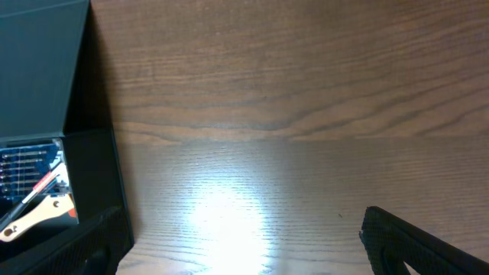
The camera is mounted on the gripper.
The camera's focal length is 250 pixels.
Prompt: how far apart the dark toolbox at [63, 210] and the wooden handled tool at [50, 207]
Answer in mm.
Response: 20 mm

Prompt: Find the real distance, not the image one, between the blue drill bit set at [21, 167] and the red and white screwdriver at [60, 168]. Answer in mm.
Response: 72 mm

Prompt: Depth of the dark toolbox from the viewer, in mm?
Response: 352 mm

